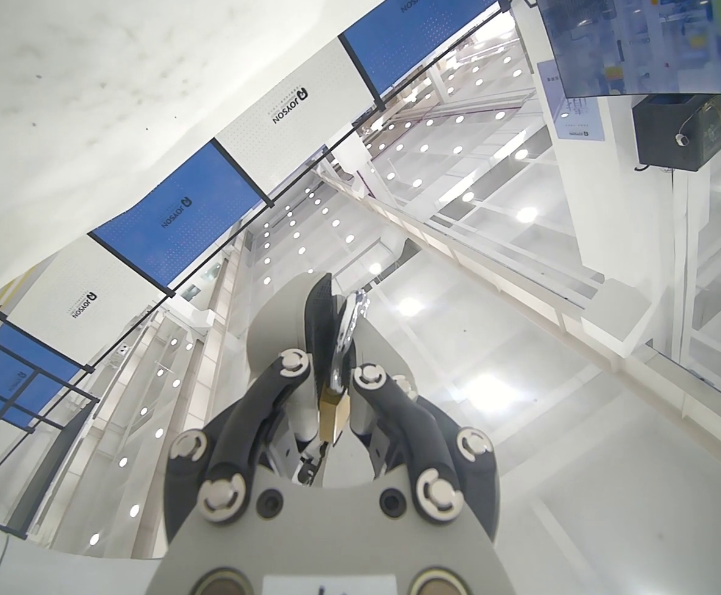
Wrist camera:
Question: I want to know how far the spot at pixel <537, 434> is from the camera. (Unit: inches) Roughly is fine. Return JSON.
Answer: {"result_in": 183}

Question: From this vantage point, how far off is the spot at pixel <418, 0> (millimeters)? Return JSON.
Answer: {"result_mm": 2357}

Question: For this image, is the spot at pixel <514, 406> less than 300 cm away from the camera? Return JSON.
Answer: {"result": false}

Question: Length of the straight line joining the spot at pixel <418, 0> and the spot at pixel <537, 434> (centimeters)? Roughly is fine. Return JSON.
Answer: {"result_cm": 568}

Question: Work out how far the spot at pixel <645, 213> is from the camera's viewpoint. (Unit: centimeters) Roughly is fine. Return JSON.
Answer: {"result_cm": 320}

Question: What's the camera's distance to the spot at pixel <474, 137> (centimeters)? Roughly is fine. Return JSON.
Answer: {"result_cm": 706}

